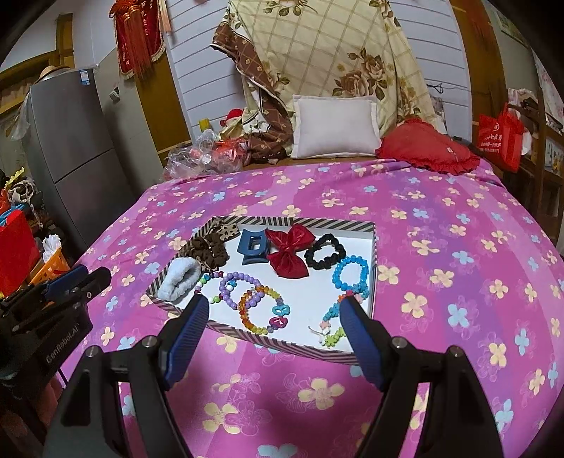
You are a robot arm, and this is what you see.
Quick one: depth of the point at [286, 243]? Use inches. Maybe 14.0 in.
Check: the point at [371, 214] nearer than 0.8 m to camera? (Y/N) Y.
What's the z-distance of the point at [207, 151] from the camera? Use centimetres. Roughly 99.0 cm.
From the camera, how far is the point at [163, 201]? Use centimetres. 73.0 cm, roughly.
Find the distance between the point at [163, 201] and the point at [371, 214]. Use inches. They're about 27.5 in apart.
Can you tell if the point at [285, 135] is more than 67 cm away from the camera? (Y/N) Y.
